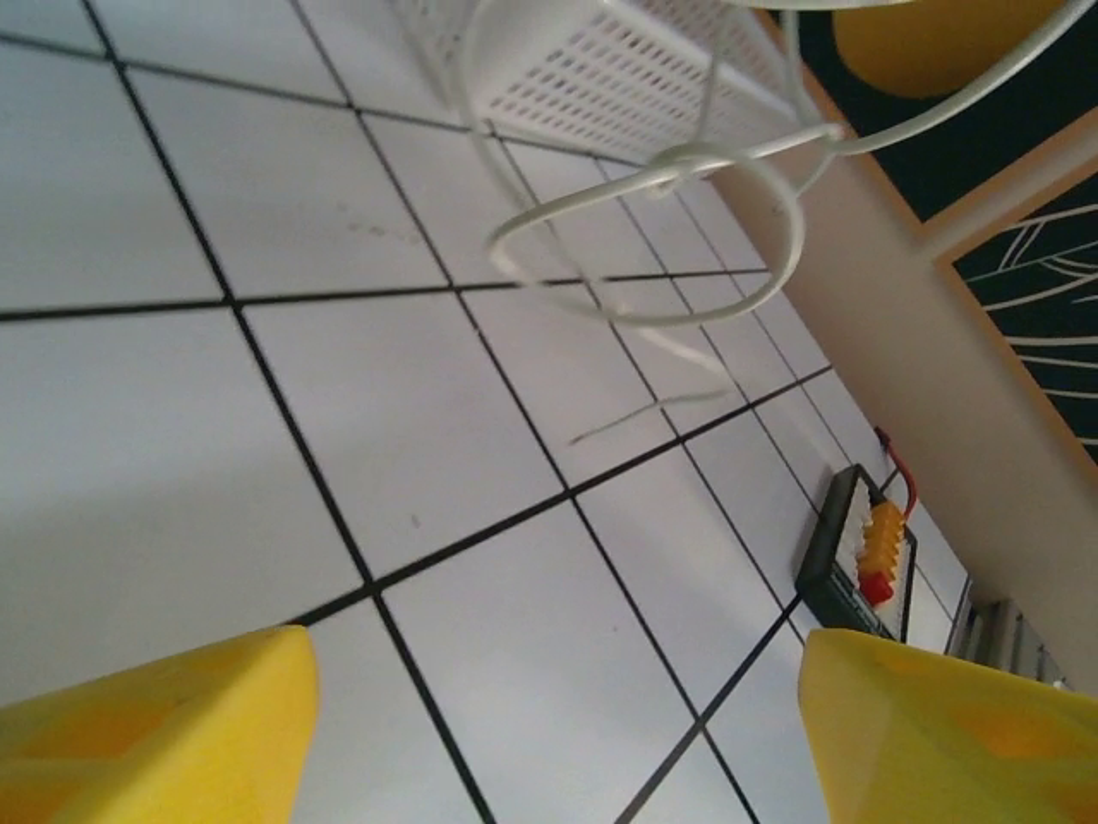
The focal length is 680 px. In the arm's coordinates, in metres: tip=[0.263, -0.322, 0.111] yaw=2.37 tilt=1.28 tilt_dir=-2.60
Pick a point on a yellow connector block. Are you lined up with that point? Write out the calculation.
Yellow connector block: at (867, 551)
Going straight down, the gripper lands at: (261, 794)
Error right in the picture ≈ 0.301 m
Error up in the picture ≈ 0.165 m
Picture right, in the arm's axes = (cos(yaw), sin(yaw)) = (cos(2.37), sin(2.37)) = (-0.717, 0.697)
Picture up, in the arm's axes = (-sin(yaw), cos(yaw)) = (-0.697, -0.717)
Move = error right × picture right + error up × picture up = 0.301 × (-0.717, 0.697) + 0.165 × (-0.697, -0.717) = (-0.331, 0.091) m
Target = tip + move = (0.263, -0.322) + (-0.331, 0.091) = (-0.068, -0.231) m
Length of the move = √((-0.331)² + 0.091²) = 0.343 m
Lined up (within 0.02 m)? 0.343 ≥ 0.02, so no
